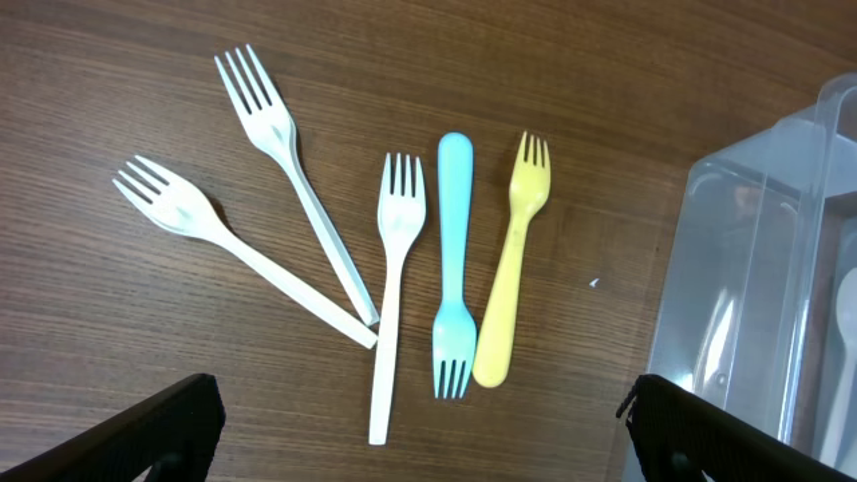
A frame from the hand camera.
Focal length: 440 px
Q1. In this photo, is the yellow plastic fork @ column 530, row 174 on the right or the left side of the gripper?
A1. Right

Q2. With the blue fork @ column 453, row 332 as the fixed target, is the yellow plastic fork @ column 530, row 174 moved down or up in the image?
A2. Down

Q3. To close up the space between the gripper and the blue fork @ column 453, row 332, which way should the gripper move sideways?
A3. Right

